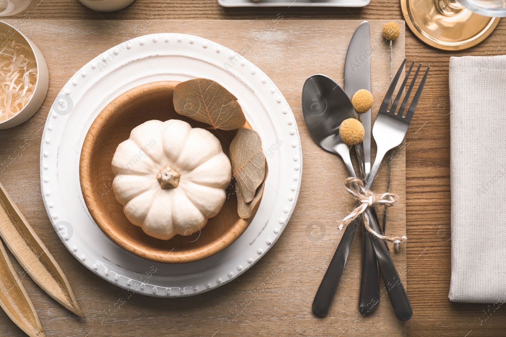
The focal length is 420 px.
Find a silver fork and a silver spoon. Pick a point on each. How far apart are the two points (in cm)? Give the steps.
Silver fork: pixel (386, 141), depth ≈ 34.5 cm
Silver spoon: pixel (330, 139), depth ≈ 34.9 cm
Difference across the image ≈ 4.5 cm
Depth difference = 34.9 − 34.5 = 0.4 cm
Straight-line distance = √(difference across the image² + depth difference²) = √(4.5² + 0.4²) = 4.5 cm
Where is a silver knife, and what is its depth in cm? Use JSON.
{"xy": [352, 86], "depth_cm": 35.0}
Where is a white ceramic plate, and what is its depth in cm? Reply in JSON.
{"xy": [125, 78], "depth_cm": 33.3}
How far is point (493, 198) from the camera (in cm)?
35.4
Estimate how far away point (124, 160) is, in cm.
29.6
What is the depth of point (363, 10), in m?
0.361
